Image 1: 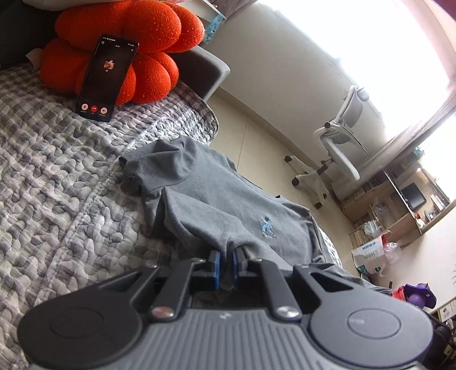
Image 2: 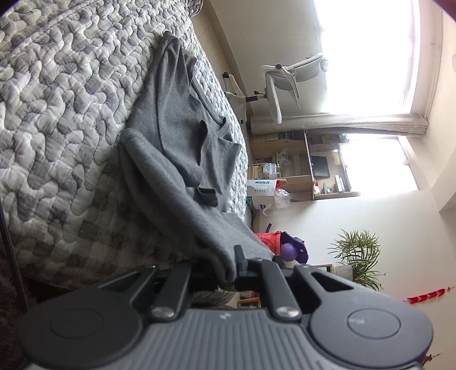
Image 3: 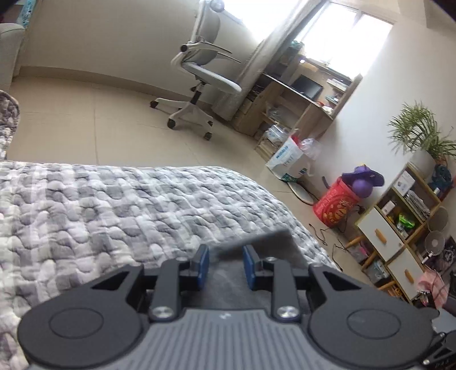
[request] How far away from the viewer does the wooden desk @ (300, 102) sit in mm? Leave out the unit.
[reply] 1847
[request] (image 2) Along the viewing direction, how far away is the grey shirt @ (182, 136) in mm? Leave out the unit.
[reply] 277
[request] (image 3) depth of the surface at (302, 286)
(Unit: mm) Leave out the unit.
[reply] 90
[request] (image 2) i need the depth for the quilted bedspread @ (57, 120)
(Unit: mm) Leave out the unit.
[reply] 119
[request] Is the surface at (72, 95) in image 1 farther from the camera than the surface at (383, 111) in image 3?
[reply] No
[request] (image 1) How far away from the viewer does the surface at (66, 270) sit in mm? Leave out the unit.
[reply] 164
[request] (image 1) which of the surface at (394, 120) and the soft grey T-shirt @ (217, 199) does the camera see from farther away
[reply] surface at (394, 120)
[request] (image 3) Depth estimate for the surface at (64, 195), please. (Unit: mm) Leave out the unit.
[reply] 138
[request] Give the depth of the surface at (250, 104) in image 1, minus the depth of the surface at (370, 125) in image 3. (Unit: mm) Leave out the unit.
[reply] 593
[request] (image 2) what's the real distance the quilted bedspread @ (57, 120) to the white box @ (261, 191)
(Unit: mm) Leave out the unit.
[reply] 1951
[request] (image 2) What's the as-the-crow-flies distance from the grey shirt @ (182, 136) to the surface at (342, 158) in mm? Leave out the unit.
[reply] 2639
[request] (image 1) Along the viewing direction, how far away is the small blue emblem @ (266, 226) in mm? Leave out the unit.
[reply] 409
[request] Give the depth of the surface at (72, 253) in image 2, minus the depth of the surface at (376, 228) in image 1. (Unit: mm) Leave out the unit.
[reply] -1509
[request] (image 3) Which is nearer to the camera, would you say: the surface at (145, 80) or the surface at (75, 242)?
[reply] surface at (75, 242)
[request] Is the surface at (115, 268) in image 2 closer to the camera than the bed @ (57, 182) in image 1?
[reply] Yes
